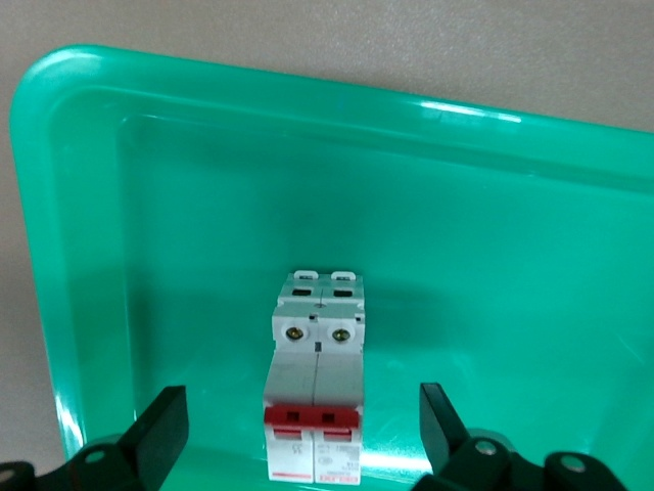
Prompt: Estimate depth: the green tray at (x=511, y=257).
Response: 7.1 inches.

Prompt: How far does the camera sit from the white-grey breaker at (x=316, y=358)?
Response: 6.0 inches.

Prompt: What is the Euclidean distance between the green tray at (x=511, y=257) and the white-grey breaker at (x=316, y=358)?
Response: 3.9 inches.

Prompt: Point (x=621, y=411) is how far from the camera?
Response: 8.3 inches.

